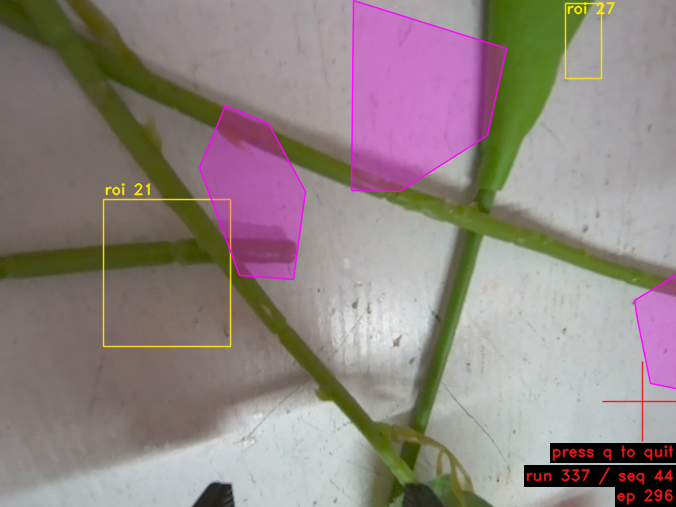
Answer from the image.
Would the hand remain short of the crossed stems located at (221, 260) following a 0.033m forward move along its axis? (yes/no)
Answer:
no
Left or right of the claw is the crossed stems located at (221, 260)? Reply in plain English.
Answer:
Looks like left.
